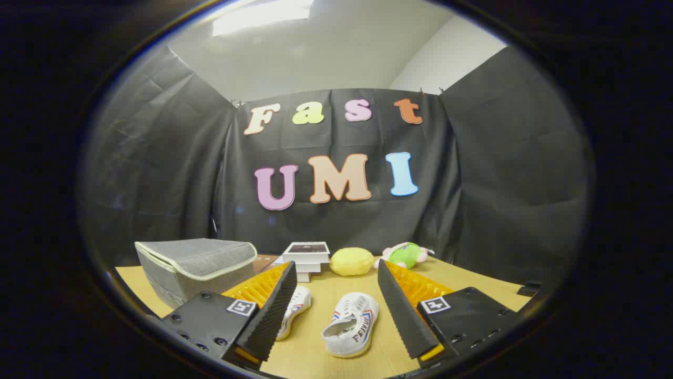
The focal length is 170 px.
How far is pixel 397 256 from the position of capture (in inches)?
23.08

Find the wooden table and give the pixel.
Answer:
(483,283)

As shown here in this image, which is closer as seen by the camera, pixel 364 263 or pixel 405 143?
pixel 364 263

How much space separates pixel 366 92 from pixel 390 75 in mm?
1529

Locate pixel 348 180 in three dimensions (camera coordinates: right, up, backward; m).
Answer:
(0.048, 0.118, -1.110)

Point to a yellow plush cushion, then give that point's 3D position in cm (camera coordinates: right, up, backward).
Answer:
[352, 261], at (3.9, -27.7, -59.3)

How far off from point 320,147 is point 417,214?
2.689 ft

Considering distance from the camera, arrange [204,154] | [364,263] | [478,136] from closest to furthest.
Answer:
[364,263] < [478,136] < [204,154]

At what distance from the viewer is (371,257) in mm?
631

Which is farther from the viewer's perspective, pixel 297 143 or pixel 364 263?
pixel 297 143

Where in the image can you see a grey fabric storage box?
[195, 267]

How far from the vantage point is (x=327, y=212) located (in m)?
1.09

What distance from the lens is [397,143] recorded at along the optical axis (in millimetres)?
1133

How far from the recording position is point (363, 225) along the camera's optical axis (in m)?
1.07

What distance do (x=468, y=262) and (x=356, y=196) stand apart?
0.93m

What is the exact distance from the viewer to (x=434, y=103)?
3.710ft

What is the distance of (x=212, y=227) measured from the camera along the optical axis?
0.99 m

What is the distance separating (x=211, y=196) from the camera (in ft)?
3.31

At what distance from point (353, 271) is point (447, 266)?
38.6 cm

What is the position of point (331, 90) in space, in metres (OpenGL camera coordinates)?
(-0.085, 1.052, -1.229)
